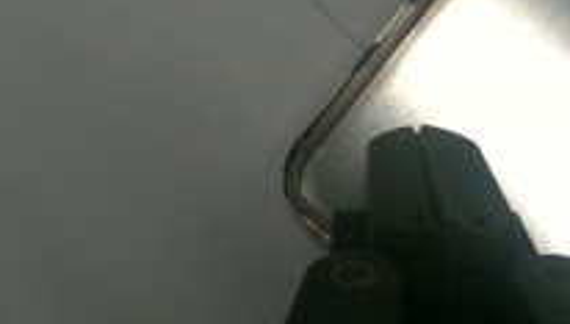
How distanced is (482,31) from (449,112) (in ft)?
0.059

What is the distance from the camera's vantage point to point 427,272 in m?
0.075

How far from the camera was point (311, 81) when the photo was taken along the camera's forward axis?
125mm

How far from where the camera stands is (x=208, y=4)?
5.22 inches

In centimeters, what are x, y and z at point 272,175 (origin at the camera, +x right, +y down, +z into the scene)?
(-0.2, 0.3, 12.4)

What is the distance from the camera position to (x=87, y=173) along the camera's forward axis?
0.440ft

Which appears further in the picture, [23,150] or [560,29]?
[23,150]

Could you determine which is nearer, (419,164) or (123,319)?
(419,164)

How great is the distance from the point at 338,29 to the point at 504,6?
0.034 meters

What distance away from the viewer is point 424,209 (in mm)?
79

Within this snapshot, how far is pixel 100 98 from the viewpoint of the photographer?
5.34 inches

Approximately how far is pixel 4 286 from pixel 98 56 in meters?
0.052

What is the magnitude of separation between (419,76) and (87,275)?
8.0 cm

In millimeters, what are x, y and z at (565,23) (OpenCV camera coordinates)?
(56, -28, 114)

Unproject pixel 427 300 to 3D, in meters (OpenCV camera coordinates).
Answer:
(0.018, 0.018, 0.075)

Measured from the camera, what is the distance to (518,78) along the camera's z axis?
115 mm

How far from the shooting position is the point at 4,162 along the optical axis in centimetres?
13.9

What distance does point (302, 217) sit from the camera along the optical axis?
0.121m

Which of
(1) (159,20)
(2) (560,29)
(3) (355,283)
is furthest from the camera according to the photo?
(1) (159,20)

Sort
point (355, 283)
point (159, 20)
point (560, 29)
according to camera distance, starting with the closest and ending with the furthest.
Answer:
point (355, 283)
point (560, 29)
point (159, 20)

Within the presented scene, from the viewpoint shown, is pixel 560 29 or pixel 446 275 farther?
pixel 560 29

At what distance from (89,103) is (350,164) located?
59 mm
